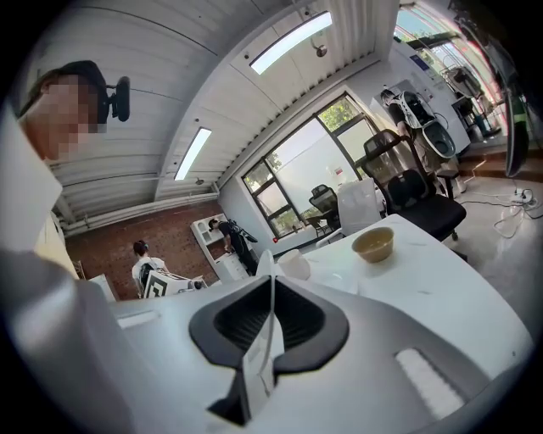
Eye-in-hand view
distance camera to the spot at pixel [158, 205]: 2214 millimetres
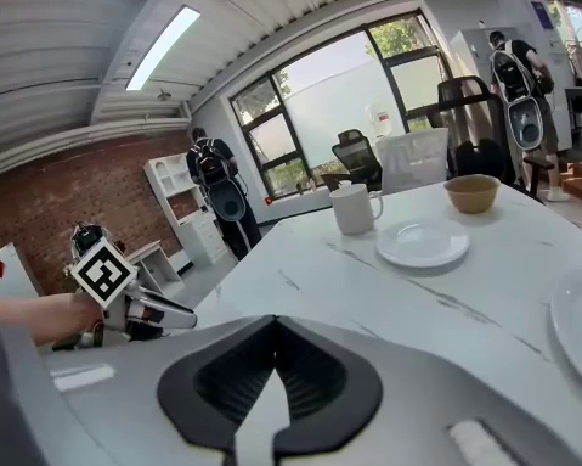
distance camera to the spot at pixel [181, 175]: 2800 millimetres
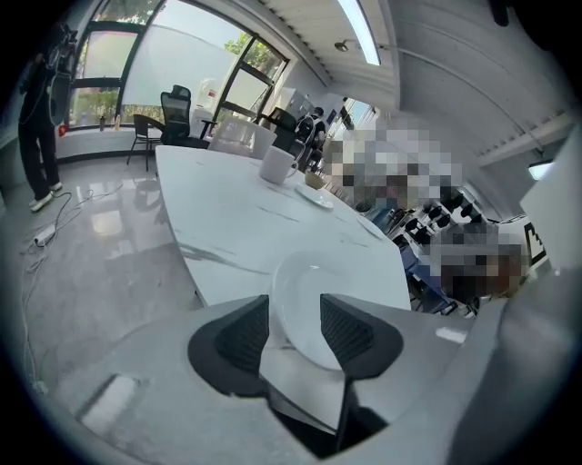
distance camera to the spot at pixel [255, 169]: 430 millimetres
